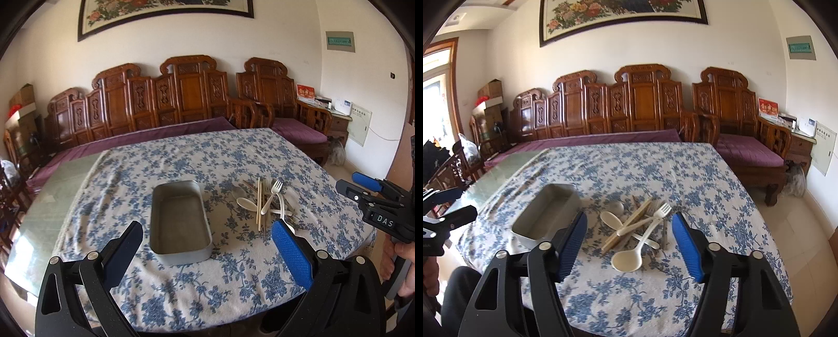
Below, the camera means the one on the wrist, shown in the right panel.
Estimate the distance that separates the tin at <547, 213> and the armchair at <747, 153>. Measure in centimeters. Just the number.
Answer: 113.4
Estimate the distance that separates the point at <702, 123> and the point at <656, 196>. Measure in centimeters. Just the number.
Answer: 76.1
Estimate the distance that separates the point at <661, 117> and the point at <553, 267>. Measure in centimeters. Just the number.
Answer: 144.8
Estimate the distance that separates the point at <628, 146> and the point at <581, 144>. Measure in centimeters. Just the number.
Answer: 61.0
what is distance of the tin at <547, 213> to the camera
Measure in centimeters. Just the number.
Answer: 41.9
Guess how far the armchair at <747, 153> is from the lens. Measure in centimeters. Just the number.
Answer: 84.0
